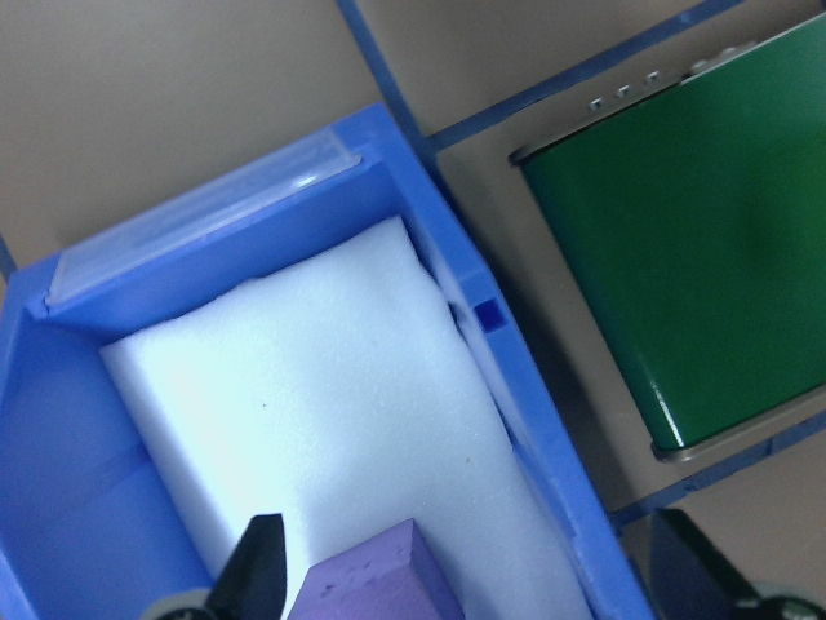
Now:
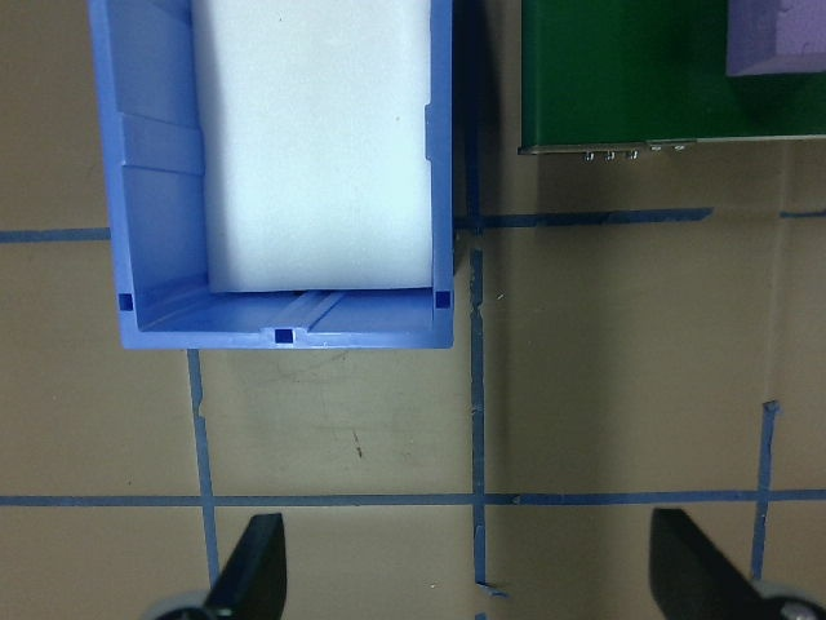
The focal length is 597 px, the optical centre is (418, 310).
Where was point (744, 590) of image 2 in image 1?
on the gripper
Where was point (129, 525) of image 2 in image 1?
out of view
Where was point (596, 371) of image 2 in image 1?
out of view
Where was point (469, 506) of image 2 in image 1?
out of view
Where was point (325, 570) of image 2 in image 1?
out of view
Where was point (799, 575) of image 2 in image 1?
out of view
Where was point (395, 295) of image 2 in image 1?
out of view
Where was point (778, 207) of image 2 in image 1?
out of view
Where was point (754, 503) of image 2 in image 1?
out of view
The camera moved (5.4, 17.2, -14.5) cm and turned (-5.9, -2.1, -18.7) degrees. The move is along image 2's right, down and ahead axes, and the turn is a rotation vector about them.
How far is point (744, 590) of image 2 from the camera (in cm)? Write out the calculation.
In image 1: it moves with the camera, so can't triangulate
Depth by eye: about 10.8 cm
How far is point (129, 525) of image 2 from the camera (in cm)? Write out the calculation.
In image 1: out of view, so can't triangulate
Depth by eye: about 54.4 cm
